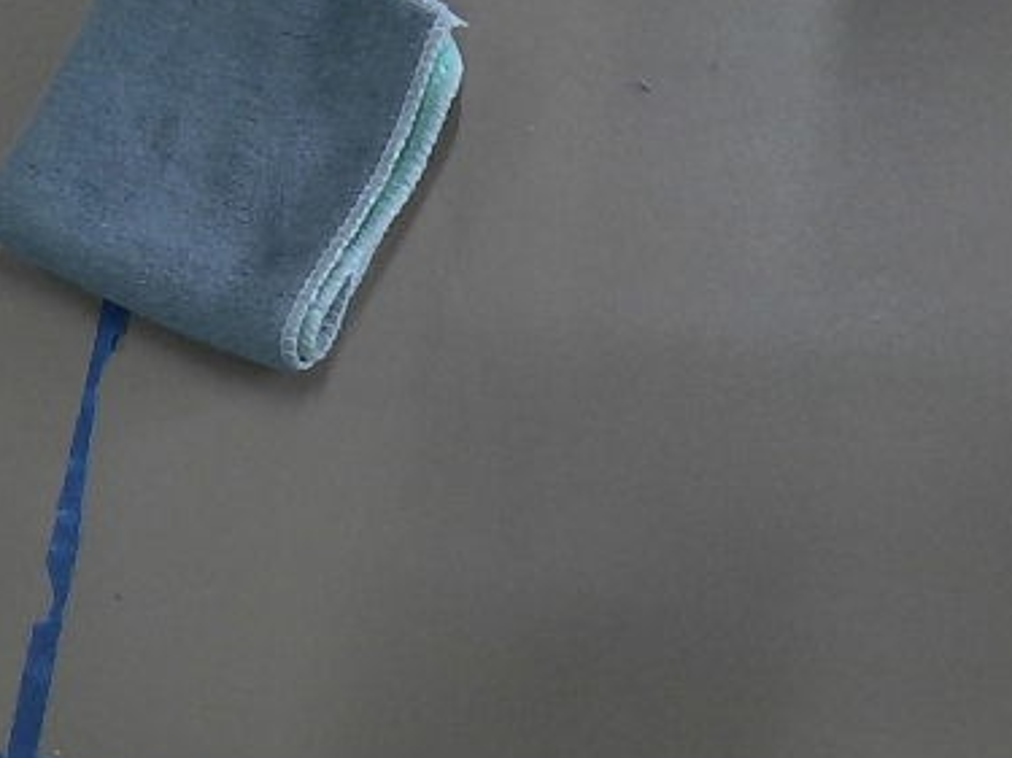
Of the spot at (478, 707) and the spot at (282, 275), the spot at (478, 707) is lower.
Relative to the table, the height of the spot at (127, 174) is 0.7 in.
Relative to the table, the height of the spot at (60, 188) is 0.8 in.
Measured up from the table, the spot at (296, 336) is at 0.9 in.
